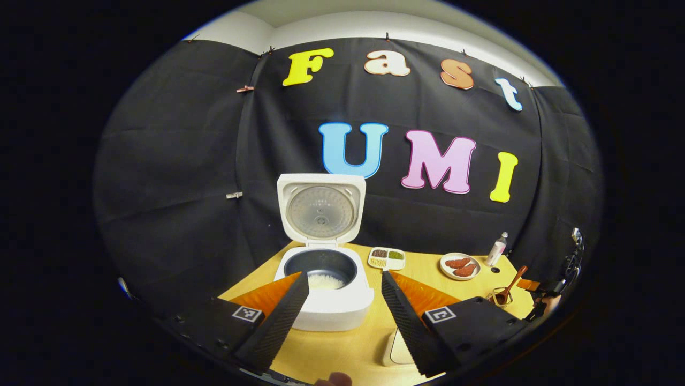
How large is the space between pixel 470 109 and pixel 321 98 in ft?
2.444

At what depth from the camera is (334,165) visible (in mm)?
806

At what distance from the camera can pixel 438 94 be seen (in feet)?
1.922

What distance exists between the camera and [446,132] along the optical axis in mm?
637

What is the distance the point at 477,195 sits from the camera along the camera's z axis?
0.639 metres

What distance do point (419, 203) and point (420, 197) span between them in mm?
39

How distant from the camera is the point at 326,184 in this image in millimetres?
441

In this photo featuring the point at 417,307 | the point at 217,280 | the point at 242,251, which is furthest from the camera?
the point at 242,251

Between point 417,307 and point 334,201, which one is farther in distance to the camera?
point 334,201

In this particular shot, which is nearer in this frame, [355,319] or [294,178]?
[355,319]

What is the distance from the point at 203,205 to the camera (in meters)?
0.665

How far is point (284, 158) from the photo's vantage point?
840 mm

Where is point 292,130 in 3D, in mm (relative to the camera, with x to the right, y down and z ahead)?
(-266, -394, 792)

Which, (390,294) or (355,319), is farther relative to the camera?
(355,319)

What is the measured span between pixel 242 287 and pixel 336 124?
34.02 inches

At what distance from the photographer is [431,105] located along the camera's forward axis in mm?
617

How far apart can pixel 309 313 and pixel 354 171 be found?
2.217 ft

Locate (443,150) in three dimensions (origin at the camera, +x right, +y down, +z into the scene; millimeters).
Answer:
(454, -246, 667)

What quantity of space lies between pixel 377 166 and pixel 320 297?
64.9 centimetres

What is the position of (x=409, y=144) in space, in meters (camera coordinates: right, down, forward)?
(0.293, -0.276, 0.705)

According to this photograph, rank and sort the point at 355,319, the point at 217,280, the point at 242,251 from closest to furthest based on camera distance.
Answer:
1. the point at 355,319
2. the point at 217,280
3. the point at 242,251

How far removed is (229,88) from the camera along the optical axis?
0.623 m

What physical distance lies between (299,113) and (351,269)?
82.7cm
